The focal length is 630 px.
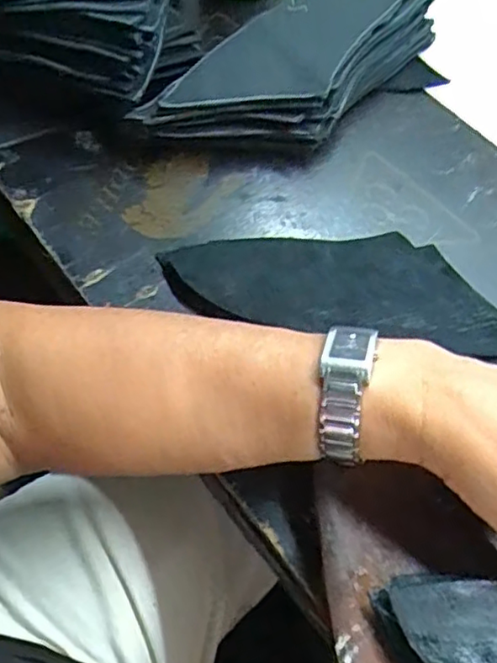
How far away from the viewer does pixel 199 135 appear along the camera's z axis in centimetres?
37.7

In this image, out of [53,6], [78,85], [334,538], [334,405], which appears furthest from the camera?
[78,85]

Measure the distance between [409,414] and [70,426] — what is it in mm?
145

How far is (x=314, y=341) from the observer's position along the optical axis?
0.908 feet

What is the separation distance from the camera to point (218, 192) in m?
0.38

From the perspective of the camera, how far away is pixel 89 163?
392 mm

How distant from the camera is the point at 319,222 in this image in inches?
14.77

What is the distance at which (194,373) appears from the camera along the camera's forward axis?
0.881 ft

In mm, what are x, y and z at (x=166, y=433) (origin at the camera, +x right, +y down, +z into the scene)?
(-35, 43, 269)

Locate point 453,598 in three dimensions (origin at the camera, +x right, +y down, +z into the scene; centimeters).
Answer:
(8.3, 10.8, 25.9)

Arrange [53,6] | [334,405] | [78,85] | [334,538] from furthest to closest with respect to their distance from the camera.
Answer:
[78,85]
[53,6]
[334,538]
[334,405]

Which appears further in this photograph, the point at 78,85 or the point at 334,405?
the point at 78,85

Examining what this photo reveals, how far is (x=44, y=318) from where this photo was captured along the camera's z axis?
0.29 m

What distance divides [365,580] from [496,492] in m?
0.07

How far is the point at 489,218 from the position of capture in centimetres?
37.9

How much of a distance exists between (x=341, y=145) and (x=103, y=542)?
285 millimetres

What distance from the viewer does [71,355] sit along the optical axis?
0.890ft

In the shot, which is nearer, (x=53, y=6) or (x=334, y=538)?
(x=334, y=538)

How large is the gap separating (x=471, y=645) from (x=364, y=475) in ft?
0.26

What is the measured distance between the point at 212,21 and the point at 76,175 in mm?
162

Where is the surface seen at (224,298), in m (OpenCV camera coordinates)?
(-0.013, -0.018, 0.344)

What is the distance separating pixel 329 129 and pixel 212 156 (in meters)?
0.07

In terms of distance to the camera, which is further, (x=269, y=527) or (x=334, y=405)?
(x=269, y=527)
